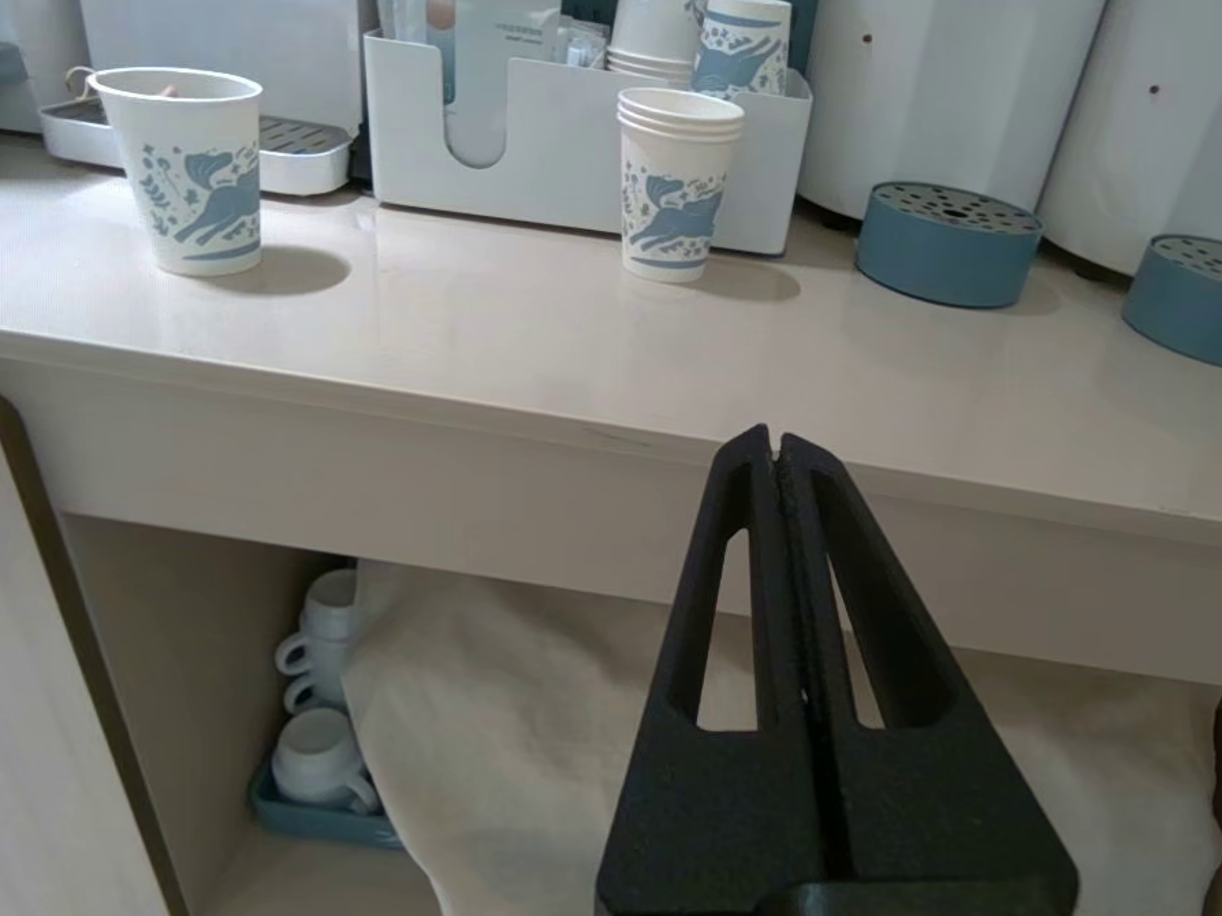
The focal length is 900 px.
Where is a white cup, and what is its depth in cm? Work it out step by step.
Location: (742, 59)
Edges: (701, 45), (788, 51)
Size in pixels = √((788 − 701)² + (51 − 45)²) = 87 px
Actual size ≈ 5.4 cm
Distance from the camera = focal length × actual size / size in pixels = 900 × 5.4 / 87 = 55.9 cm
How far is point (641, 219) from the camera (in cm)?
52.8
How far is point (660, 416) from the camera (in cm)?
40.7
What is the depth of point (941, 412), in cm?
45.1
